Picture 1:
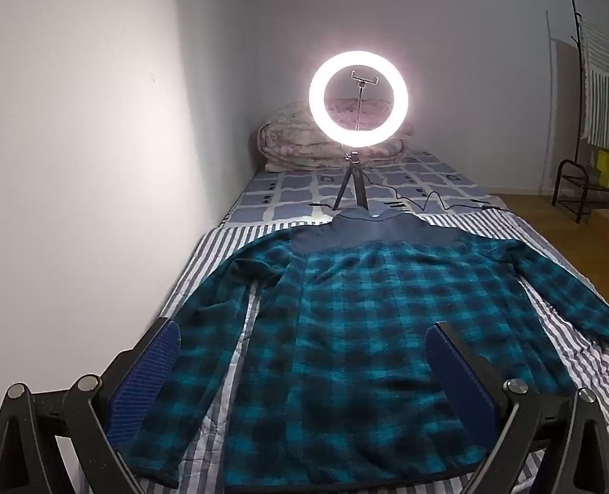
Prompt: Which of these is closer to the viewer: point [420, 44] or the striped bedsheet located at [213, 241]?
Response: The striped bedsheet located at [213, 241]

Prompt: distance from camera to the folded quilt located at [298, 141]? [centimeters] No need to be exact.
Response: 132 centimetres

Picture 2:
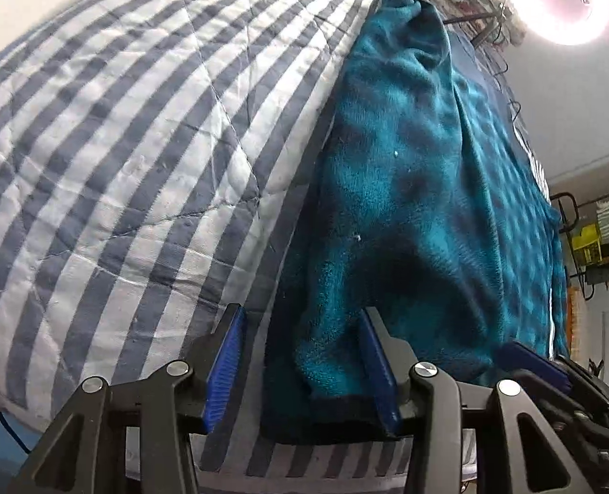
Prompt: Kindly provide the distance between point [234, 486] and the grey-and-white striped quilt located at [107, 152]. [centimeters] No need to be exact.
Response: 16 centimetres

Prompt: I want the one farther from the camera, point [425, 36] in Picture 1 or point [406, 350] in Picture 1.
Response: Point [425, 36] in Picture 1

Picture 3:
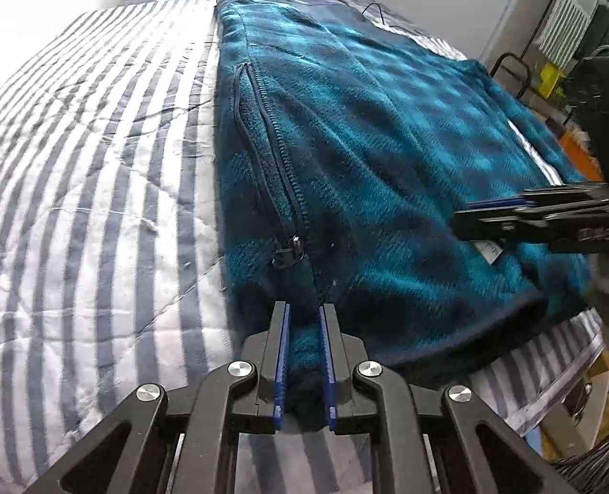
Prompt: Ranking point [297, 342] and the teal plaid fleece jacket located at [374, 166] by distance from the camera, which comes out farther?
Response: The teal plaid fleece jacket located at [374, 166]

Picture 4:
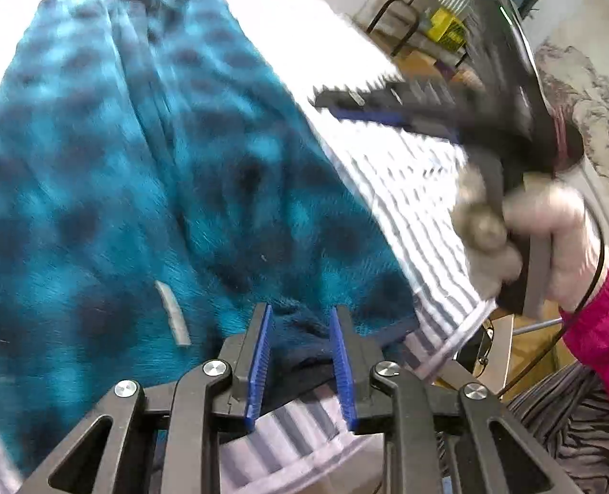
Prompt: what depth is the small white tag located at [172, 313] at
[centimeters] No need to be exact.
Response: 14 centimetres

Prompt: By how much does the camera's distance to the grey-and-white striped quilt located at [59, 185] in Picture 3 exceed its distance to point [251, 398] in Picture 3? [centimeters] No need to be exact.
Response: 6 centimetres

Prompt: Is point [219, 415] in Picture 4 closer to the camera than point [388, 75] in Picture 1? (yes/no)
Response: Yes

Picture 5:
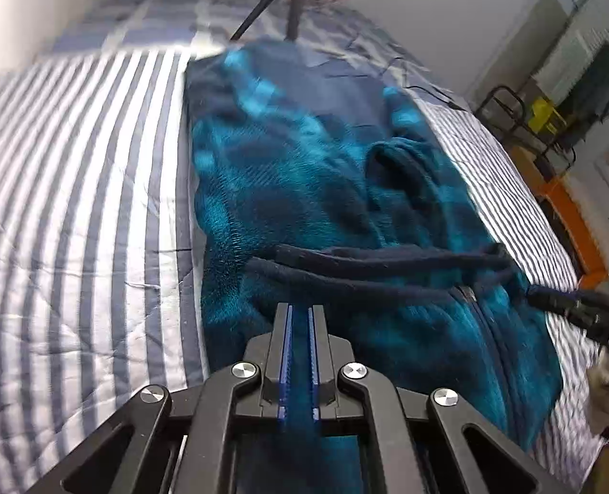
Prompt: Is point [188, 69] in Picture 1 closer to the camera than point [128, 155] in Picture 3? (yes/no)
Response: No

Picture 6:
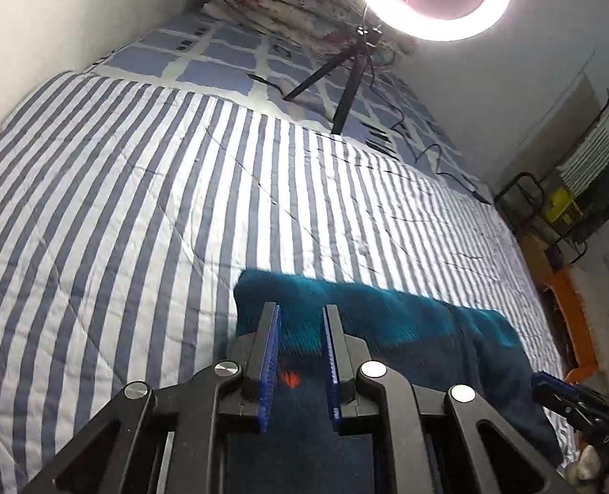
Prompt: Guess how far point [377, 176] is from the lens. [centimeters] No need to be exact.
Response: 44 centimetres

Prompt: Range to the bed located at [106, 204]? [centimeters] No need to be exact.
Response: 20 centimetres

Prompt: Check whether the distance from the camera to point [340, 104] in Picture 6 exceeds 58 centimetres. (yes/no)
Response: No

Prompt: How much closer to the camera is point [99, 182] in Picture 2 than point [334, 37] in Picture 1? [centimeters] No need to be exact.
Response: 126 centimetres

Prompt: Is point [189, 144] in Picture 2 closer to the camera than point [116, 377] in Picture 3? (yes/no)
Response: No

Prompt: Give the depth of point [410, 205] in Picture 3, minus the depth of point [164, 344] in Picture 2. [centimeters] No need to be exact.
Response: 6 centimetres

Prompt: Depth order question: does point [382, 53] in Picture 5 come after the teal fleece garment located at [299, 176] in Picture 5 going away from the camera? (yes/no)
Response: Yes

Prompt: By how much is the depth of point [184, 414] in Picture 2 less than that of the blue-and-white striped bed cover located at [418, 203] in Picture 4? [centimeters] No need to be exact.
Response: 26 centimetres

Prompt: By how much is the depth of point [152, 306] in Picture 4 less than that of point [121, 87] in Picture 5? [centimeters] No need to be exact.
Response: 10 centimetres

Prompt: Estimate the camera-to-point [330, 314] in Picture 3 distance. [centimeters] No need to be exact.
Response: 11 centimetres

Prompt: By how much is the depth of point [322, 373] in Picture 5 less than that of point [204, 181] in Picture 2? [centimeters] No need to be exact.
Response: 4 centimetres

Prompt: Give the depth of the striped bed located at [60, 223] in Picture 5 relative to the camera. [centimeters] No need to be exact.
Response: 15 centimetres

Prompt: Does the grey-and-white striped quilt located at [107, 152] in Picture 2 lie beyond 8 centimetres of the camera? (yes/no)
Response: Yes

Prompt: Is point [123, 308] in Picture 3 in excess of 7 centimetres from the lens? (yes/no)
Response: Yes

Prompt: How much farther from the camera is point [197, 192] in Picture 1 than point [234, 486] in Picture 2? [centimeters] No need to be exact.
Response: 69 centimetres

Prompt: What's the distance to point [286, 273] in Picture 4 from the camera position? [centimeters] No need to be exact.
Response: 18 centimetres

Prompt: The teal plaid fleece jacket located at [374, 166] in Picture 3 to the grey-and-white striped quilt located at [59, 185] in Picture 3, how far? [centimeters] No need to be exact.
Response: 20 centimetres

